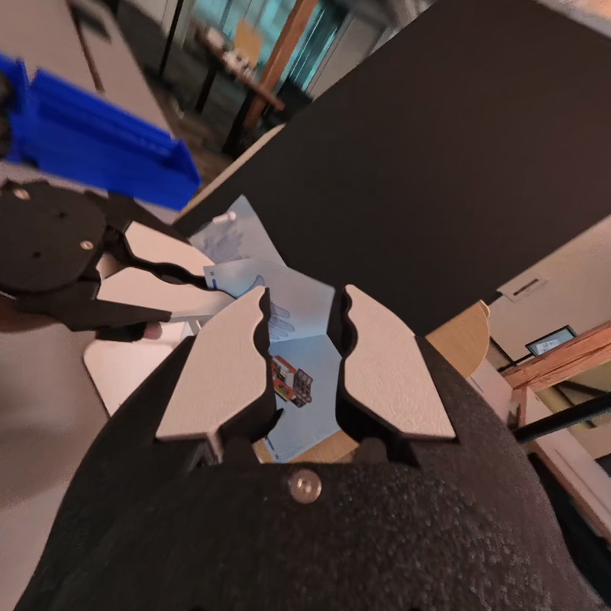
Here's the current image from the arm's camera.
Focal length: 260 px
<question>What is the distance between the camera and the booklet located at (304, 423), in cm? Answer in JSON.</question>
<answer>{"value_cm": 22.5}</answer>
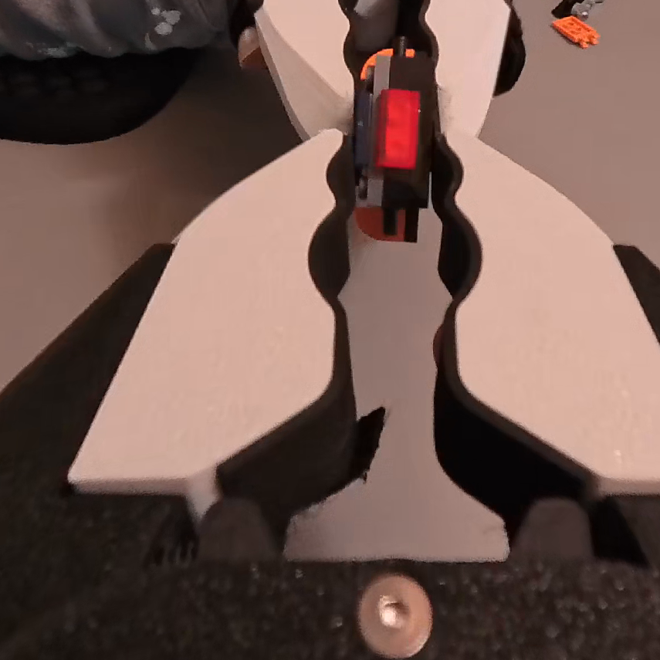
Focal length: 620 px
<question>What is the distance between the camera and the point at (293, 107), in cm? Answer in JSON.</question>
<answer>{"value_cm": 15.3}</answer>
